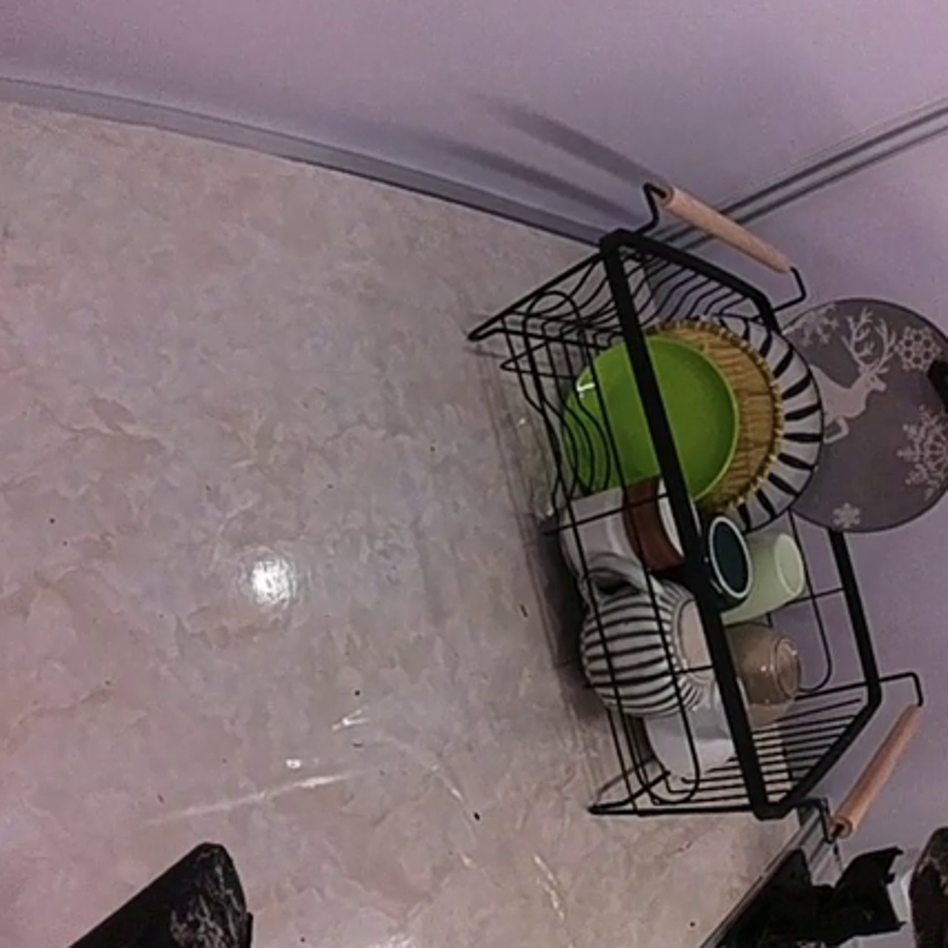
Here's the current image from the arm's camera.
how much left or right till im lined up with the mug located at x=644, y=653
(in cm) right by 5.5
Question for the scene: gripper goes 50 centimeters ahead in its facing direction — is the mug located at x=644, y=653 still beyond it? no
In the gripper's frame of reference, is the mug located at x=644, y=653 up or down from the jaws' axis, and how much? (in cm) down by 24.4
